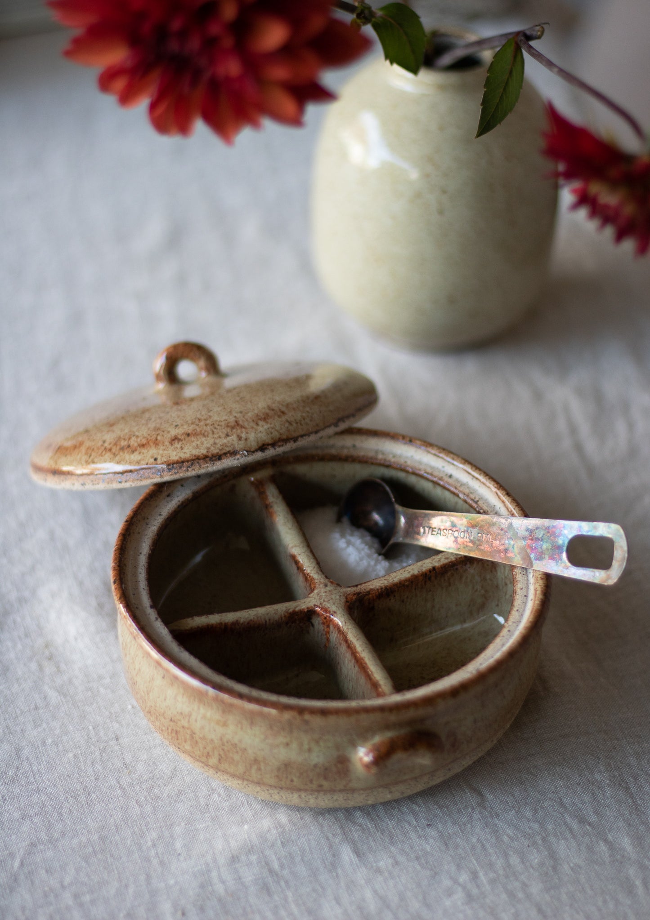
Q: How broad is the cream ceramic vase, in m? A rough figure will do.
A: 0.10 meters
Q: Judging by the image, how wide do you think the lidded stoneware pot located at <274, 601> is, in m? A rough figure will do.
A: 0.14 meters
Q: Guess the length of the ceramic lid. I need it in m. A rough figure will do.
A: 0.12 meters
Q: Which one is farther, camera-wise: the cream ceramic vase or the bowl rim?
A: the cream ceramic vase
